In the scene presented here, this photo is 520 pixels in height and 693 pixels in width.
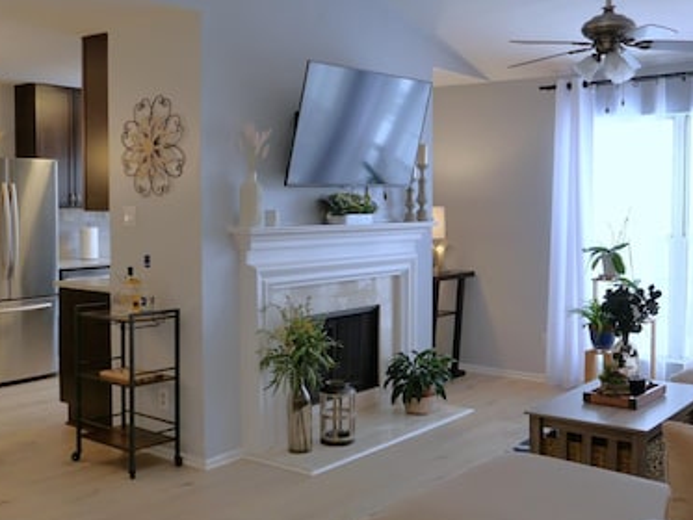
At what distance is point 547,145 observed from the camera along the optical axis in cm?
683

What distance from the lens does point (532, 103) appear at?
6888 mm

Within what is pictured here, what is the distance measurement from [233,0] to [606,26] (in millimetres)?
2110

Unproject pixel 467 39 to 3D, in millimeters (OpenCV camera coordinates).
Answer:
(894, -1633, 6177)

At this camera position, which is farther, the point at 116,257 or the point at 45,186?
the point at 45,186

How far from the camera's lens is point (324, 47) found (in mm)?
5261

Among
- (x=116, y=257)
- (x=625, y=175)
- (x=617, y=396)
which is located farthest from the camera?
(x=625, y=175)

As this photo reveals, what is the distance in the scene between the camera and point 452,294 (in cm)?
740

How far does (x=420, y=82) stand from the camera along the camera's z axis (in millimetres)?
5723

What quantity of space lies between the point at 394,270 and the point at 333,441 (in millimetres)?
1445

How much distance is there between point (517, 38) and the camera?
6.04 m

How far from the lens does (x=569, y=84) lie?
6614 millimetres

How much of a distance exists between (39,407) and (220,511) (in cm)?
251

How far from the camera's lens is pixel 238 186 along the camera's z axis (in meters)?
4.74

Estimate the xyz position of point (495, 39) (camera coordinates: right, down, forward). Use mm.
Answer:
(1088, -1615, 6112)

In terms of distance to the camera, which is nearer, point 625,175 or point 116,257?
point 116,257

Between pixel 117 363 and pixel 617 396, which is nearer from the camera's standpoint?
pixel 617 396

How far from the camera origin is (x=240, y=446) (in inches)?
190

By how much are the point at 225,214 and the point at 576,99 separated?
3.28 m

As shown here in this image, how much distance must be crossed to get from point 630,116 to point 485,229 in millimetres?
1518

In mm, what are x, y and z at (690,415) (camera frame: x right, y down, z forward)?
(1822, 822, 4480)

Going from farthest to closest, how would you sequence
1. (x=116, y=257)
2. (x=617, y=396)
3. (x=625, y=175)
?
1. (x=625, y=175)
2. (x=116, y=257)
3. (x=617, y=396)

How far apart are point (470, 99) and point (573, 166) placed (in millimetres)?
1152
